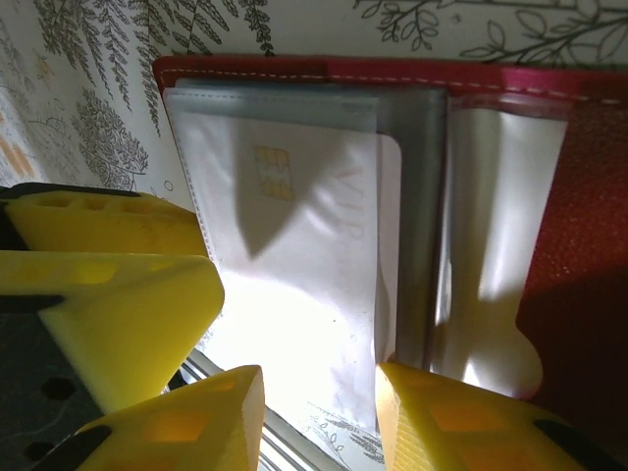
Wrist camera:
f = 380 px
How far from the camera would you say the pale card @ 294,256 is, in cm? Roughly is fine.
9cm
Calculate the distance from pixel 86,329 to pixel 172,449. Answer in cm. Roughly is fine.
3cm
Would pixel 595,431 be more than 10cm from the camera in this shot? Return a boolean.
False
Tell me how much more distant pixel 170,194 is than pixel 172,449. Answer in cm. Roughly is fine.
9cm
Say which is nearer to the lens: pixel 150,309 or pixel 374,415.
Pixel 150,309
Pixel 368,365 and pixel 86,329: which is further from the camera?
Pixel 368,365
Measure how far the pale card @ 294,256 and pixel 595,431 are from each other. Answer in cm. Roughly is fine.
7cm
